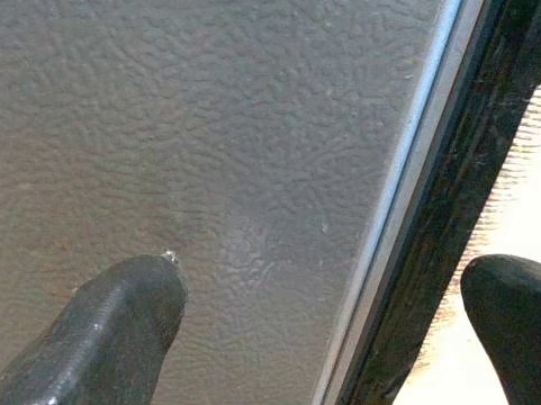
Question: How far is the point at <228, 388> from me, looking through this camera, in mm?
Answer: It's roughly 172 millimetres from the lens.

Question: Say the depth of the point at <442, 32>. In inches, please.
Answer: Roughly 4.6 inches.

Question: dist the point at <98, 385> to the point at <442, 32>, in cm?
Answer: I'd say 11.1 centimetres.

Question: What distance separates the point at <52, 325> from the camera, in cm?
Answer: 6.8 centimetres.

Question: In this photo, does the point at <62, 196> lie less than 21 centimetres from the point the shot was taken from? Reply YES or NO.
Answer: YES

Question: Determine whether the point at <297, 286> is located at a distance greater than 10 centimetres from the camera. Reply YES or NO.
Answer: YES

